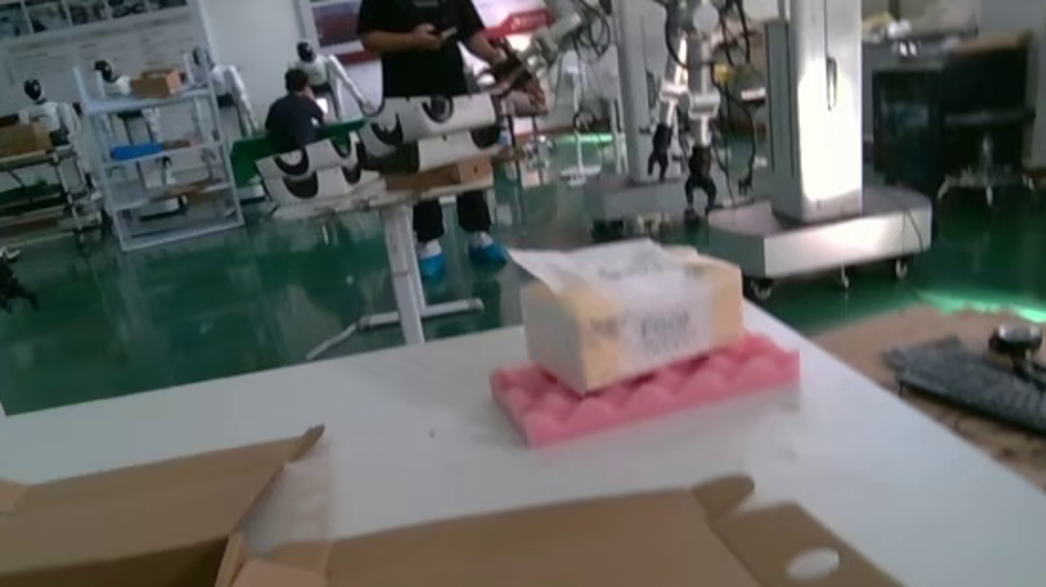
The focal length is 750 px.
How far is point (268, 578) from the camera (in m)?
0.409
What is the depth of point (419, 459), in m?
0.579
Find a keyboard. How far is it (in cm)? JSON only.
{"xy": [944, 368], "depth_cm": 133.3}
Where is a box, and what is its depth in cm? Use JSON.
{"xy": [614, 311], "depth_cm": 55.5}
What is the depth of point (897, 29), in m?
3.611
